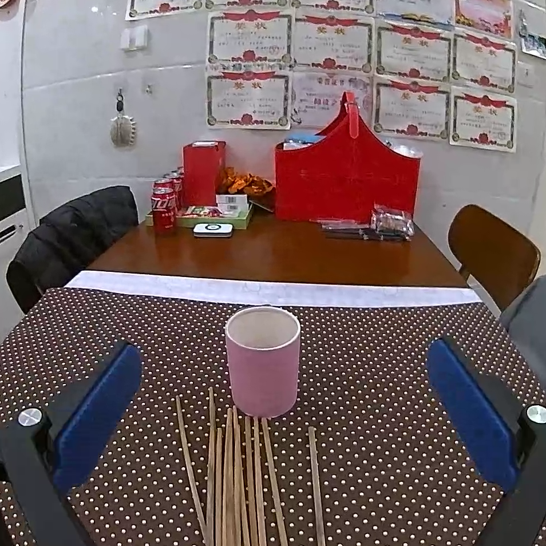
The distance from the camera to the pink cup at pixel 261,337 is 15.4in.
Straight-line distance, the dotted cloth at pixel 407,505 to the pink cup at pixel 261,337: 9.7in.
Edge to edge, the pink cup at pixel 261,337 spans 3.0in.
